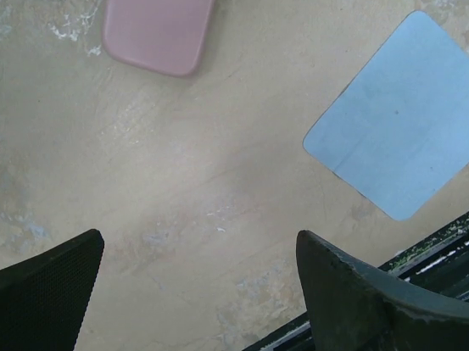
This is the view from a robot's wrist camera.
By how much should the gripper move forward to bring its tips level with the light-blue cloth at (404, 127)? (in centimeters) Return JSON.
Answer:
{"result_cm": 14.4}
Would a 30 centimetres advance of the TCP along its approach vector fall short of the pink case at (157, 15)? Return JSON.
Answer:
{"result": false}
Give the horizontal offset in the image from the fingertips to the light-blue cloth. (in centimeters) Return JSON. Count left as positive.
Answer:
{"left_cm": -17.1}
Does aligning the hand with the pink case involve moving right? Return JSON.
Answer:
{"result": false}
